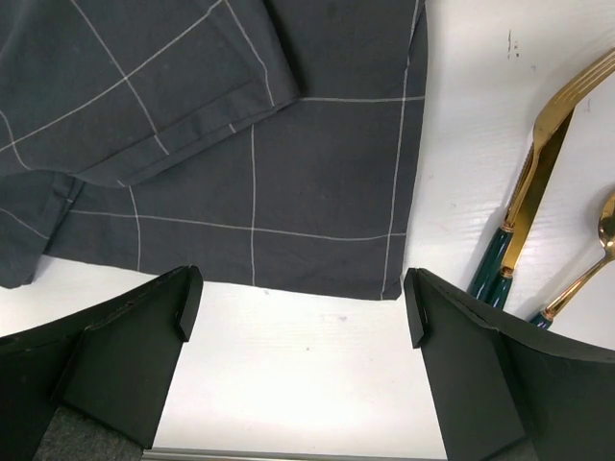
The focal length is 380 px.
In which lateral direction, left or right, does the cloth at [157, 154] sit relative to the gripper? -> left
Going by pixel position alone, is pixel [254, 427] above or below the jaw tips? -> below
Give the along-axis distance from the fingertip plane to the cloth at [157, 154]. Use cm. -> 12.1 centimeters
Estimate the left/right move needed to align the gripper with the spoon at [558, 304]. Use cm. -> right: 16.6 centimeters
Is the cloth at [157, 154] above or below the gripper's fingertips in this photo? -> above
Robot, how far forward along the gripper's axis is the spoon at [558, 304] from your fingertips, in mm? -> 40 millimeters
